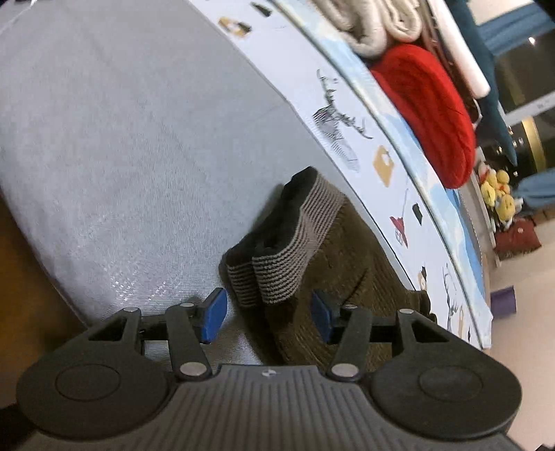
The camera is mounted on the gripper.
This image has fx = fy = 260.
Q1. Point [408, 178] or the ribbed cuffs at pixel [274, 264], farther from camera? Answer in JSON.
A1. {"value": "point [408, 178]"}

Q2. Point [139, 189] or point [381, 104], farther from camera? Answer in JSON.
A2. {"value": "point [381, 104]"}

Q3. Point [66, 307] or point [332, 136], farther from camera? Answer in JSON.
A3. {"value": "point [332, 136]"}

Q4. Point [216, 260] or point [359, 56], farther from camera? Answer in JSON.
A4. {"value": "point [359, 56]"}

